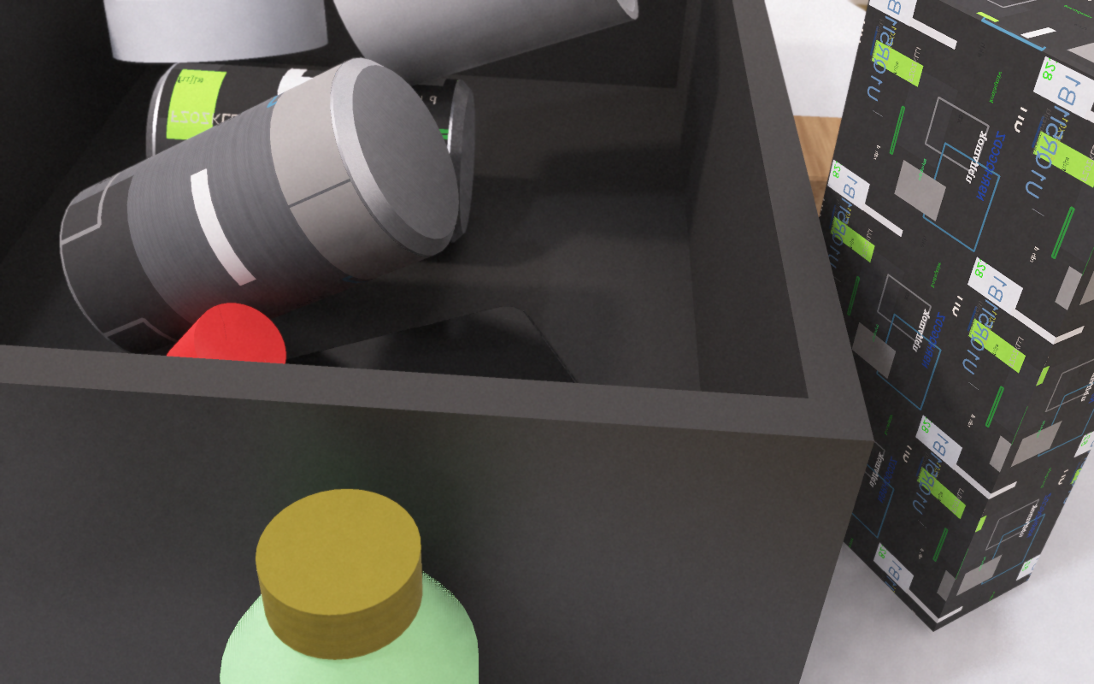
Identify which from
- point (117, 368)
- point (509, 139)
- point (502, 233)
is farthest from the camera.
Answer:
point (509, 139)

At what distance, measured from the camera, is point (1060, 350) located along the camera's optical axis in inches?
10.57

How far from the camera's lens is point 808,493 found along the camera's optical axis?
23.2 cm

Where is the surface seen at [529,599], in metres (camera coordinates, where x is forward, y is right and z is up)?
(0.258, -0.004, -0.059)

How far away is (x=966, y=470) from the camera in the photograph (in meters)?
0.302

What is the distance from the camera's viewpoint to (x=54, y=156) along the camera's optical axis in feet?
1.616

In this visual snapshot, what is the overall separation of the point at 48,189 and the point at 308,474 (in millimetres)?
316

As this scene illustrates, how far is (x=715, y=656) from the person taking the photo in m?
0.268

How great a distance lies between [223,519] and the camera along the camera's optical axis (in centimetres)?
24.6

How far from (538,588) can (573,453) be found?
44mm

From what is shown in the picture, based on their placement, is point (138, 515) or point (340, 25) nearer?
point (138, 515)

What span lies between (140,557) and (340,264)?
123 millimetres

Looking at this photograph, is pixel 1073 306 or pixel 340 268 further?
pixel 340 268

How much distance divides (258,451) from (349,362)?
6.66 inches

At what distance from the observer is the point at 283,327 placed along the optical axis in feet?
1.403

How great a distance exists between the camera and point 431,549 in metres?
0.249

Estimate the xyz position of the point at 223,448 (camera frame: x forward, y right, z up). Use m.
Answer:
(0.233, -0.067, -0.022)
